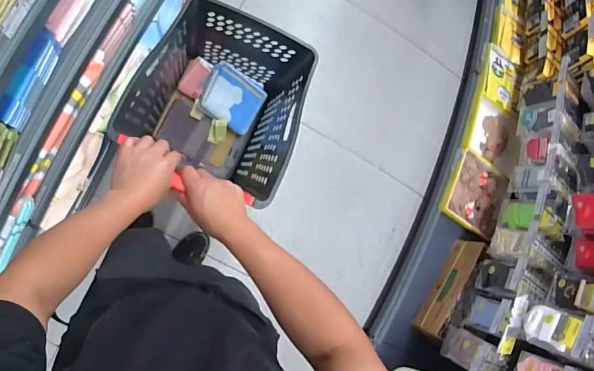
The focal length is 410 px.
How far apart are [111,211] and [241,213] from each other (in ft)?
0.596

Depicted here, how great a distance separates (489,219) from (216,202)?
166.1cm

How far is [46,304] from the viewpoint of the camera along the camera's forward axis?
0.339 m

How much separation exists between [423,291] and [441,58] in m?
1.239

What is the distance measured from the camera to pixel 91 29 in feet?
2.360

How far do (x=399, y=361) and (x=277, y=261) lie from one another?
1.346 meters

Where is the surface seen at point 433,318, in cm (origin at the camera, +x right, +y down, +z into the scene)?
(59.6, 54.4, 157.3)

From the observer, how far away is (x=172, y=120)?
4.477 feet

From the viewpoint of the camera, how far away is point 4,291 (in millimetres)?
300

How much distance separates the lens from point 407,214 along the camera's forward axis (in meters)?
1.864

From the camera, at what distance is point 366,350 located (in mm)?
443

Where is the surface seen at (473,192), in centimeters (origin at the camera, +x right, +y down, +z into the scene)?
(84.9, 4.0, 179.8)

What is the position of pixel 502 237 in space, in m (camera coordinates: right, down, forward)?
(0.842, 0.209, 1.481)

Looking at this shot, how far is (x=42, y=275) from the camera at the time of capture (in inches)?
13.54

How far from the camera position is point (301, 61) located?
114.1cm

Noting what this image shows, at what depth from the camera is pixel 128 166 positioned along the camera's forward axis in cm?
55.0

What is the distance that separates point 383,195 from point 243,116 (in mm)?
765
